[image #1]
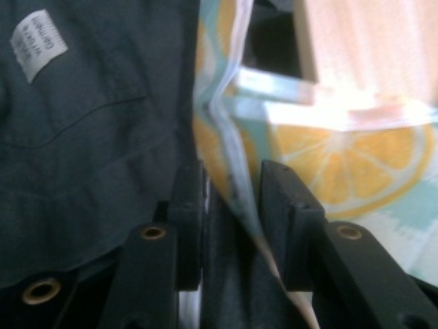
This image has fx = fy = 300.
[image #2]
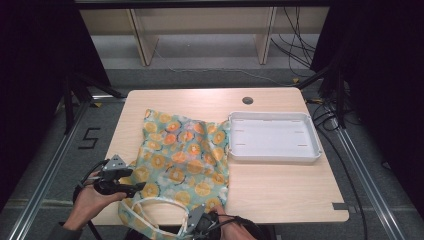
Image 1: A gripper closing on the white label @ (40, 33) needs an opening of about 2.5 cm.
